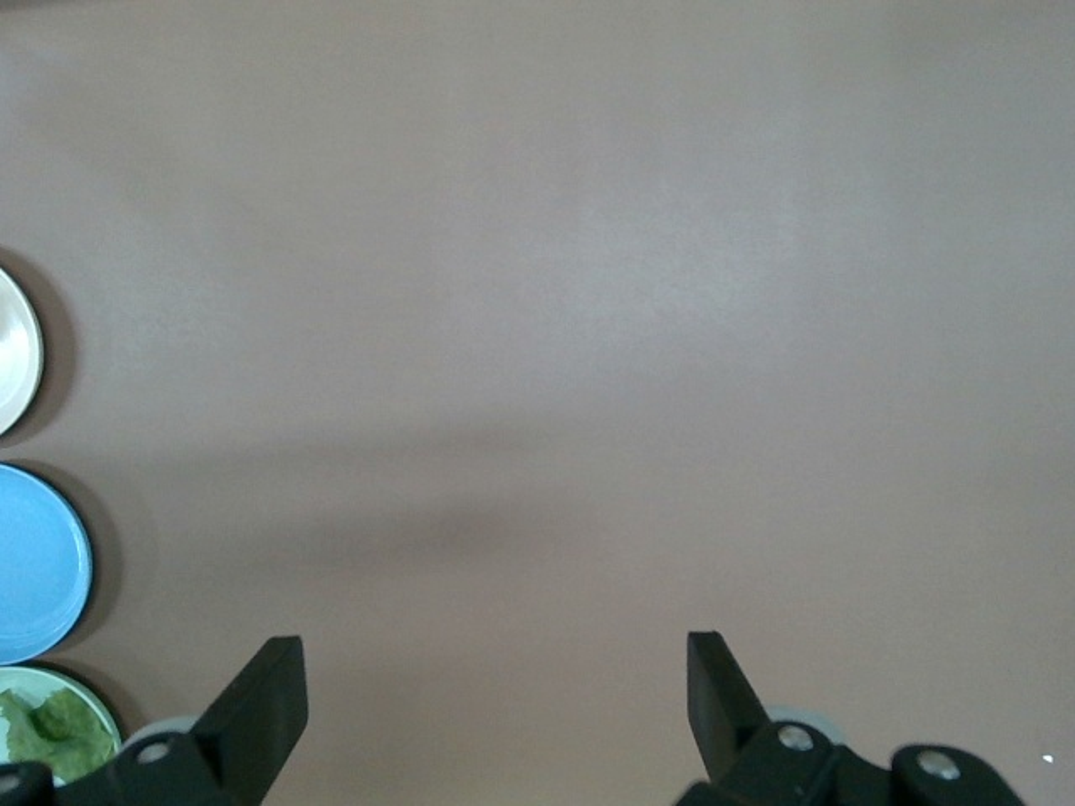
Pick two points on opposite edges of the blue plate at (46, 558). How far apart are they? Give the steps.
True size ≈ 16.1 cm
Opposite edges: (46, 484), (46, 650)
Apparent size = 650 - 484 = 166 px
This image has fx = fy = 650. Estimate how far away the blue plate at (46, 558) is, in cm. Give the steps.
Depth = focal length × true size / apparent size = 650 × 16.1 / 166 = 63.0 cm
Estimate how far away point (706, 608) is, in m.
0.622
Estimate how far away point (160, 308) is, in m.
0.608
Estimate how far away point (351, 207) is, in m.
0.595
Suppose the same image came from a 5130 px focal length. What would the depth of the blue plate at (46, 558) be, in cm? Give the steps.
Depth = focal length × true size / apparent size = 5130 × 16.1 / 166 = 497.5 cm
